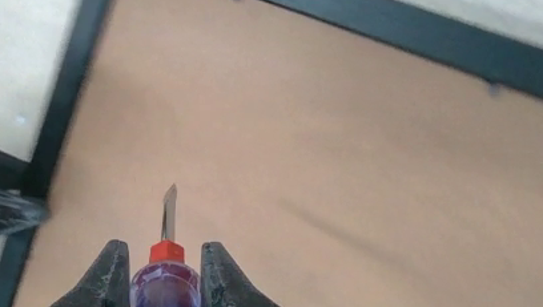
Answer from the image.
Looking through the camera, the spot at (48, 48) is about 351 mm away.
Looking through the camera, the spot at (202, 60) is about 299 mm away.
Looking through the camera, the spot at (88, 41) is about 314 mm away.
Looking through the camera, the spot at (115, 129) is about 316 mm away.
Looking through the camera, the spot at (382, 219) is about 277 mm away.
